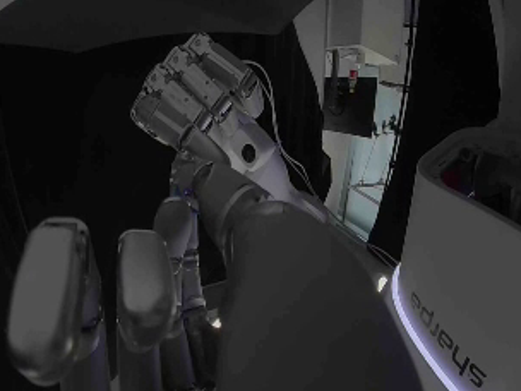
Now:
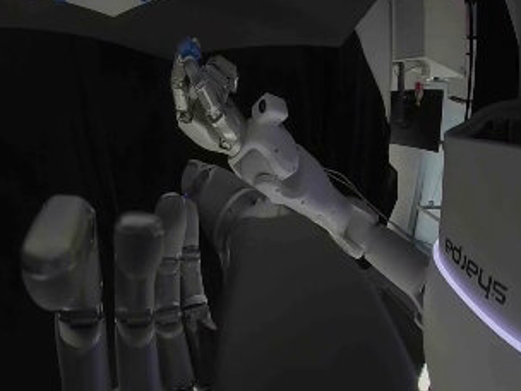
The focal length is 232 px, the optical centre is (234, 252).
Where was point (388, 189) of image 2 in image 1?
[322, 175]
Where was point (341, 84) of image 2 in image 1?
[273, 72]
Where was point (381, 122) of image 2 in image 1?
[314, 110]
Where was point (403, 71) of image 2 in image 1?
[337, 58]
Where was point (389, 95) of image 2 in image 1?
[323, 82]
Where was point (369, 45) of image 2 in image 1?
[303, 31]
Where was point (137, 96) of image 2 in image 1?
[41, 102]
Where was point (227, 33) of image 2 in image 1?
[141, 20]
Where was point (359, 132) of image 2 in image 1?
[291, 121]
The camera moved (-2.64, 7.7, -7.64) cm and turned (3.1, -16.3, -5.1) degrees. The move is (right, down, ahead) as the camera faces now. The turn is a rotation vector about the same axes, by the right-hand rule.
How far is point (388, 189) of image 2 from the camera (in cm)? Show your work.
In image 1: (322, 175)
Lens distortion: too large to triangulate
Depth by eye ≈ 142.7 cm
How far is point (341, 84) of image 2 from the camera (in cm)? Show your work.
In image 1: (273, 72)
Lens distortion: too large to triangulate
Depth by eye ≈ 115.8 cm
